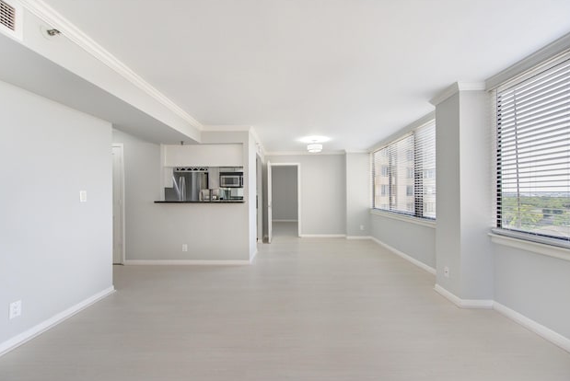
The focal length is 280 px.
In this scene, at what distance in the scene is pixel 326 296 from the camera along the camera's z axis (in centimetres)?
336

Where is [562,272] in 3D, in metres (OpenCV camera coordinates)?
(2.24, 0.67, 2.23)

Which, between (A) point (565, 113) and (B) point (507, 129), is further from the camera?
(B) point (507, 129)

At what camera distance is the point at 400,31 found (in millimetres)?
2015

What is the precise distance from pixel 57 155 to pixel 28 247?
0.91 metres

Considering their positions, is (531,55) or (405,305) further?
(405,305)

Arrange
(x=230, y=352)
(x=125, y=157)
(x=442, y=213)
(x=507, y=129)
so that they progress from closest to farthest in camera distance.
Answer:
(x=230, y=352) → (x=507, y=129) → (x=442, y=213) → (x=125, y=157)

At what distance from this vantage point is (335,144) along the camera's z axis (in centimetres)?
668

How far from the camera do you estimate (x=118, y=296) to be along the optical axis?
3417 mm

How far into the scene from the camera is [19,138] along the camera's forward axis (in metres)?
2.37

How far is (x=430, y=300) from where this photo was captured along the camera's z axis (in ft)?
10.6

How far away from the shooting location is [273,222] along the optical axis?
1221 cm

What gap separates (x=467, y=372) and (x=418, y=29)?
247 centimetres

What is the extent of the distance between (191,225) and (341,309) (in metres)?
3.12

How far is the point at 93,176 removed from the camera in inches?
128

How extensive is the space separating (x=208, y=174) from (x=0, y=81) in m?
3.32

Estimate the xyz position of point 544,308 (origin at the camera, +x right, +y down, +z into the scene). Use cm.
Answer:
(224, 102, 237)

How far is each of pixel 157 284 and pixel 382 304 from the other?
297cm

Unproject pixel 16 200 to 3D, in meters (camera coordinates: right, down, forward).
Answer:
(-2.28, 0.08, 2.33)

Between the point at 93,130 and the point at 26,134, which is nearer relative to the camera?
the point at 26,134

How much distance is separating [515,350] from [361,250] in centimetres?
388

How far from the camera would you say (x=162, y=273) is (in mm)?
4389

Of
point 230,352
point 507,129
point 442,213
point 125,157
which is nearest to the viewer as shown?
point 230,352
